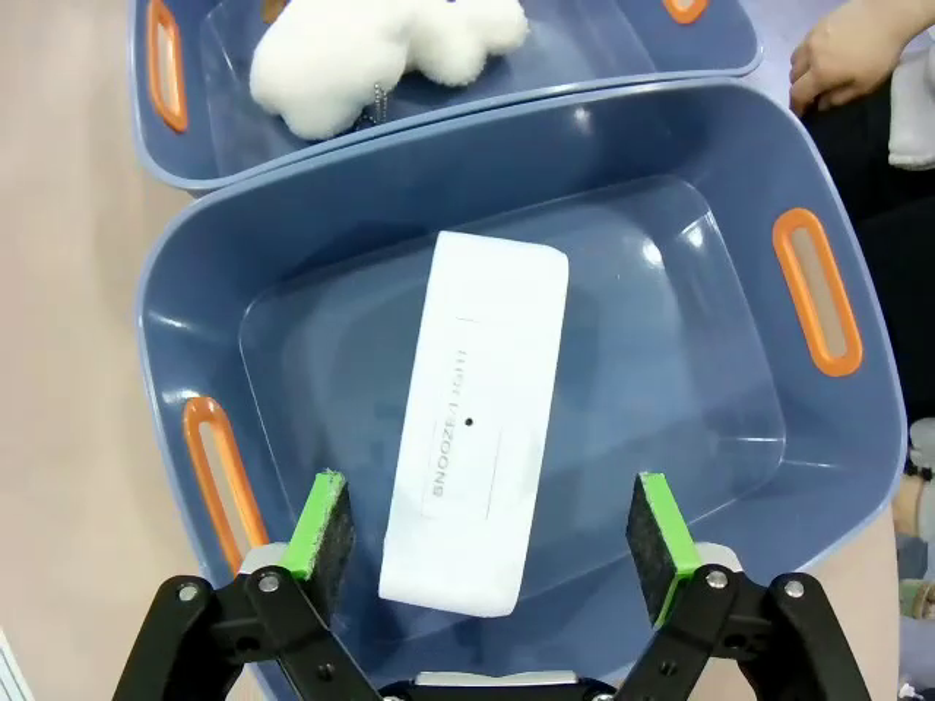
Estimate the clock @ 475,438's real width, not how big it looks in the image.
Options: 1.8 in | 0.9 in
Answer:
1.8 in
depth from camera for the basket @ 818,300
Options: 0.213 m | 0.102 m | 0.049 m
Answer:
0.213 m
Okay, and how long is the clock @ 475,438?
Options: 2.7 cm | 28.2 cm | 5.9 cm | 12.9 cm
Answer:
12.9 cm
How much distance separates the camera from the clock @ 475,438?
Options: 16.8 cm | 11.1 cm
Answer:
16.8 cm
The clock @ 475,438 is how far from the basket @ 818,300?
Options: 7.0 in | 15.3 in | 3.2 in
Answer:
7.0 in
